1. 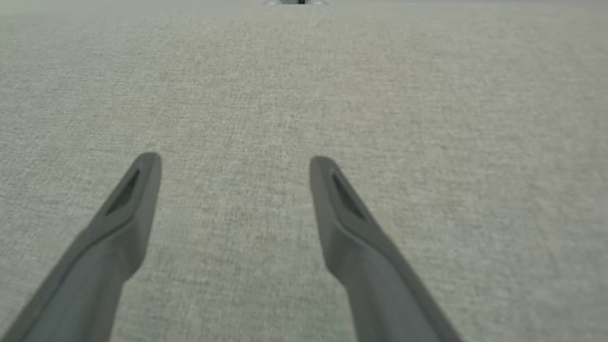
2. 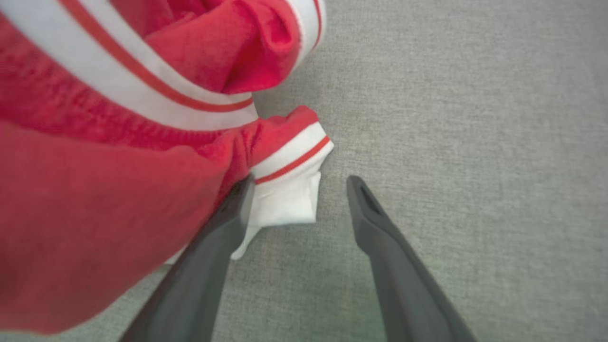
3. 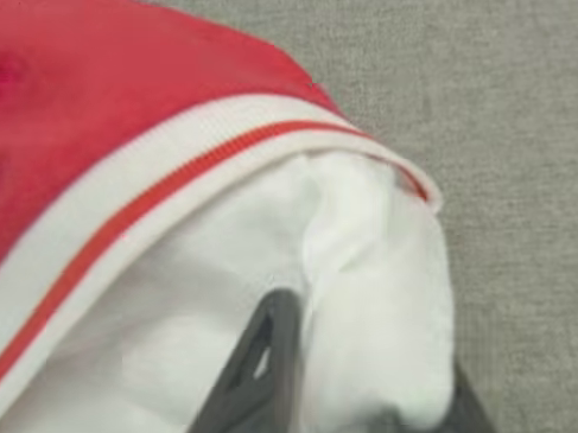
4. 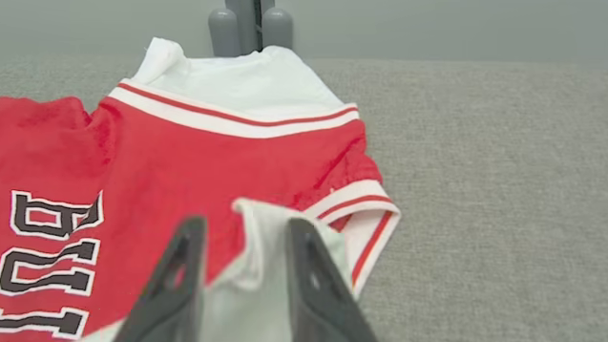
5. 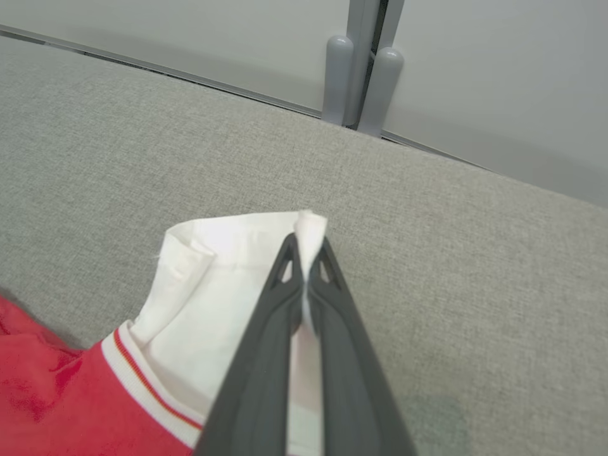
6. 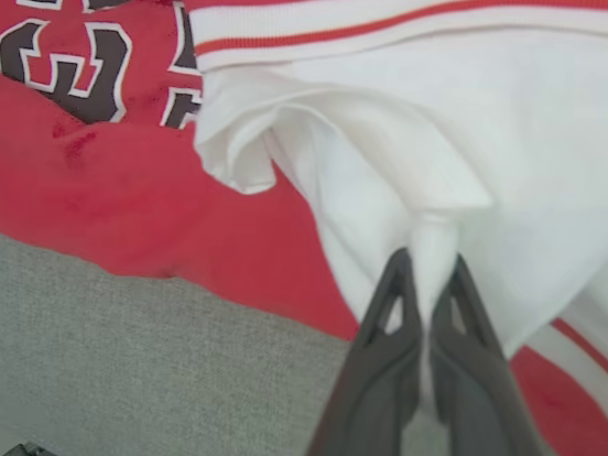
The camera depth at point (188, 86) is twenty centimetres.
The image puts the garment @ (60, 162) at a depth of twenty-one centimetres.
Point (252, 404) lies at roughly twenty centimetres from the camera.
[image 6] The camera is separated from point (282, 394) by nineteen centimetres.
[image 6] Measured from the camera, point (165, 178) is twenty centimetres away.
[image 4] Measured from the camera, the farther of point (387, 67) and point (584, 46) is point (584, 46).
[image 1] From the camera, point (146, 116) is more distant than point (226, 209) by four centimetres.
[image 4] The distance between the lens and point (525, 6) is fifty-six centimetres.
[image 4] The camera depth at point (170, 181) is twenty-four centimetres.
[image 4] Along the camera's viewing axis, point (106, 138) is twenty-six centimetres out.
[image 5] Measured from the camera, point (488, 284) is seventeen centimetres away.
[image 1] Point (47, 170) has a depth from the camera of fifteen centimetres.
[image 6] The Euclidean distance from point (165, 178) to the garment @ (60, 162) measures four centimetres.
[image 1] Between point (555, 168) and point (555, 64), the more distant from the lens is point (555, 64).
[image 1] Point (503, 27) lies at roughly twenty-five centimetres from the camera.
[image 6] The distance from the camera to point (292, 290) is seventeen centimetres.
